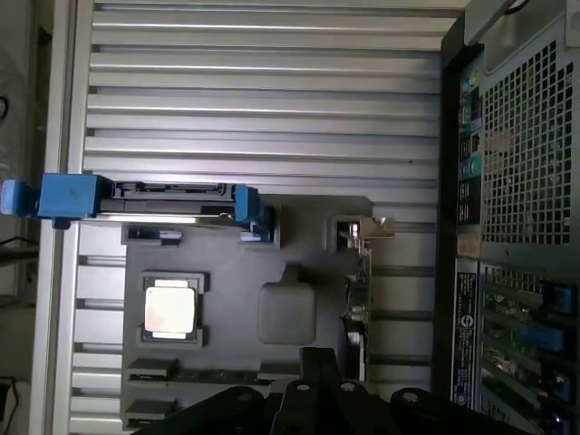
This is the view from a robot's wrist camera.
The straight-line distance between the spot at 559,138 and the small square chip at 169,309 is 29.4cm.
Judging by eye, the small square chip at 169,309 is 30.2cm from the camera.
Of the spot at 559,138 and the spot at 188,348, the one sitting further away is the spot at 188,348.
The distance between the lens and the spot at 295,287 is 17.8cm.
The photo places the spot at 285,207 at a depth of 32.0cm.
